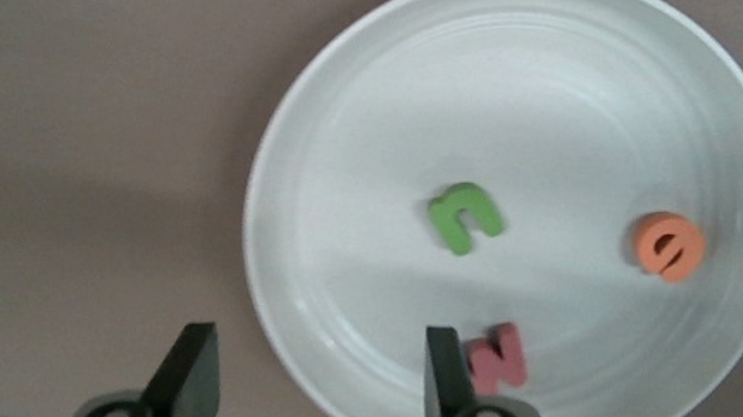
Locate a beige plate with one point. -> (502,85)
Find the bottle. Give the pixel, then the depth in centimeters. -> No bottle visible.
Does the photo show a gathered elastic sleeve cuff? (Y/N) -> N.
